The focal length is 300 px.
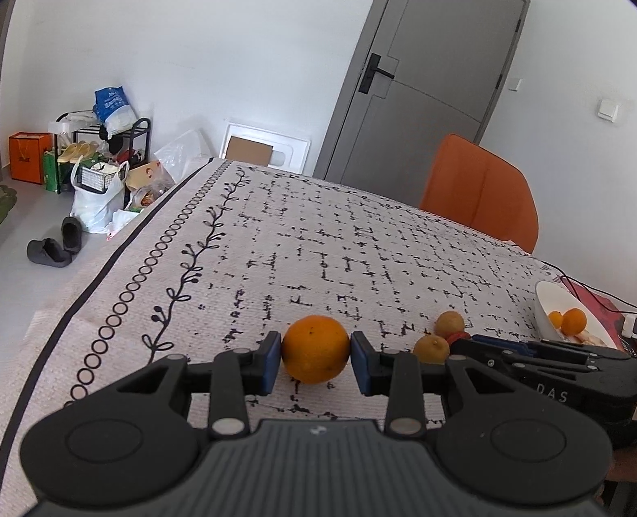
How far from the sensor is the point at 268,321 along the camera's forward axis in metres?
0.20

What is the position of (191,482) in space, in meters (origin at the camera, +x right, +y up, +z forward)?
(-0.023, -0.040, 0.039)

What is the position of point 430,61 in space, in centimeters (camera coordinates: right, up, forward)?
(60.9, 108.6, 131.8)

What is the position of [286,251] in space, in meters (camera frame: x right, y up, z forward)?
(-0.030, 0.006, 0.277)

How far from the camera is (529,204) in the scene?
779 mm

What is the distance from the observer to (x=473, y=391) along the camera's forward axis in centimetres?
6.9

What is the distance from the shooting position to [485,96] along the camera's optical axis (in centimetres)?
141.2

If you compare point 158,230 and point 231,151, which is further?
point 231,151

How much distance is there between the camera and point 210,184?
346 mm

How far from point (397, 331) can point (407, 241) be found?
0.17m

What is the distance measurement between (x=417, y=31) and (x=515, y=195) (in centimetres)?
111.5

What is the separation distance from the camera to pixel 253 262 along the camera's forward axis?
250 mm

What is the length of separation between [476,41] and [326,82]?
0.93 m

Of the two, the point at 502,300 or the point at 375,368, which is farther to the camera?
the point at 502,300

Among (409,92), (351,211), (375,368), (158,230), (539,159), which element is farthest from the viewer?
(409,92)

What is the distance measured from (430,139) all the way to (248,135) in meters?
1.03

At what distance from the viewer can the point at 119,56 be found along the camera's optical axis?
1.17m

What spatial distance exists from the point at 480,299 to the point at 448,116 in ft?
5.17

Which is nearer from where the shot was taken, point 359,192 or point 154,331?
point 154,331

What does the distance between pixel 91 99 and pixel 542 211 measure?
2520 millimetres

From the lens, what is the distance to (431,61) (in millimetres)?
1316

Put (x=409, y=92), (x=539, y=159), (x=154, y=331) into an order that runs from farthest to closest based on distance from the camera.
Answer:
(x=409, y=92), (x=539, y=159), (x=154, y=331)

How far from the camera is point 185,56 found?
1257mm
